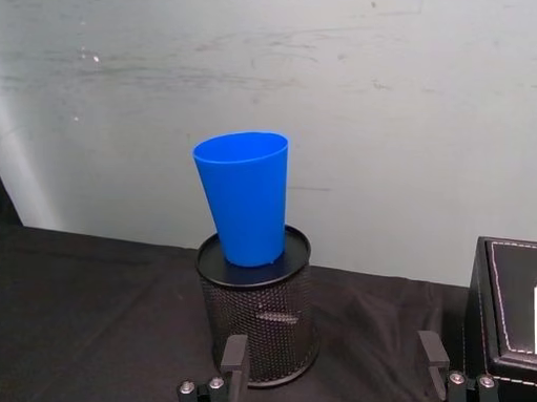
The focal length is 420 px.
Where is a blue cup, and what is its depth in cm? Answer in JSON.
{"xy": [242, 166], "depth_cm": 24.4}
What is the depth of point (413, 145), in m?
0.654
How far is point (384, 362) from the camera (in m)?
0.327
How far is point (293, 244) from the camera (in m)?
0.312
